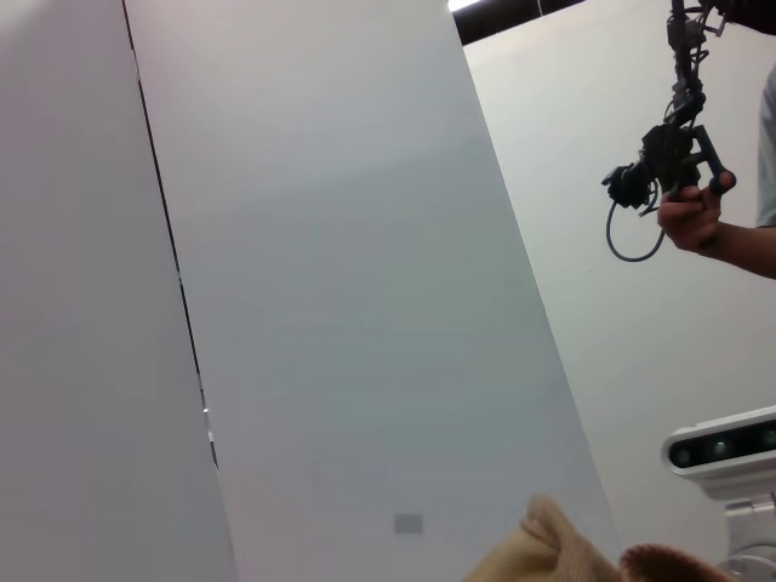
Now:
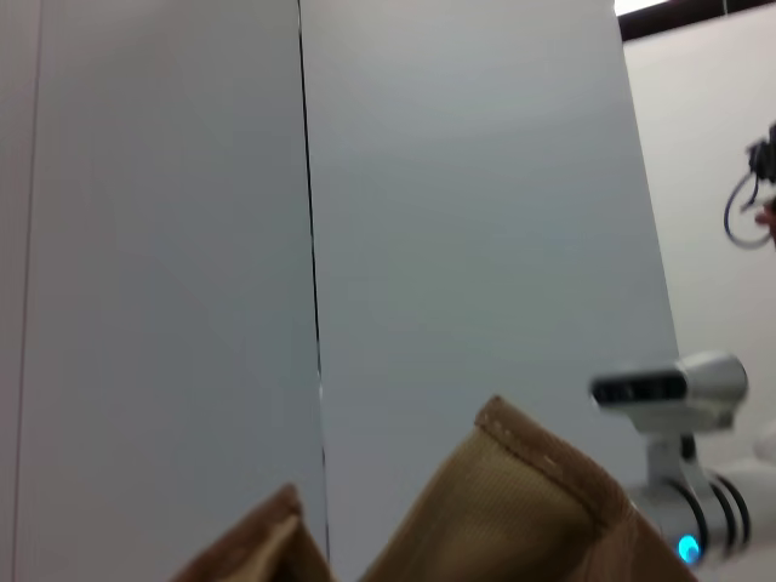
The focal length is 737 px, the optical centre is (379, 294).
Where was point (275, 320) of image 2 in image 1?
[163, 415]
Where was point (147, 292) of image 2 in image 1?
[17, 425]
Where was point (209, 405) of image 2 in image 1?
[104, 533]
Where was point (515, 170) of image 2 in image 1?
[390, 222]
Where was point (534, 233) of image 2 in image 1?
[417, 283]
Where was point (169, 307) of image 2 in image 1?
[44, 435]
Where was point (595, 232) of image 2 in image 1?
[476, 275]
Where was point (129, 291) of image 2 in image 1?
out of view
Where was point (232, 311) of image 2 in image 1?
[114, 418]
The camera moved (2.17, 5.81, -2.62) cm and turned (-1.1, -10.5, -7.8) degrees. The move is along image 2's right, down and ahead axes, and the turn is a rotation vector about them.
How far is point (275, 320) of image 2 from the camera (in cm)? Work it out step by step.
Same point in image 1: (163, 415)
Lens distortion: small
Corrected for the turn = (163, 415) rotated by (1.1, 10.5, 7.8) degrees = (291, 376)
Disparity in y = 376 − 320 = 56 px
Pixels from centre = 376 − 294 = 82 px
Depth = (focal length × move down − pixels from centre × move ahead) / disparity = (737 × 5.81 − 82 × (-2.62)) / 56 = (4281.97 − (-214.84)) / 56 = 4496.81 / 56 = 80.3 cm
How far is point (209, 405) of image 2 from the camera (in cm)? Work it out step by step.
Same point in image 1: (104, 533)
Lens distortion: small
Corrected for the turn = (104, 533) rotated by (1.1, 10.5, 7.8) degrees = (224, 477)
Disparity in y = 477 − 405 = 72 px
Pixels from centre = 477 − 294 = 183 px
Depth = (focal length × move down − pixels from centre × move ahead) / disparity = (737 × 5.81 − 183 × (-2.62)) / 72 = (4281.97 − (-479.46)) / 72 = 4761.43 / 72 = 66.1 cm
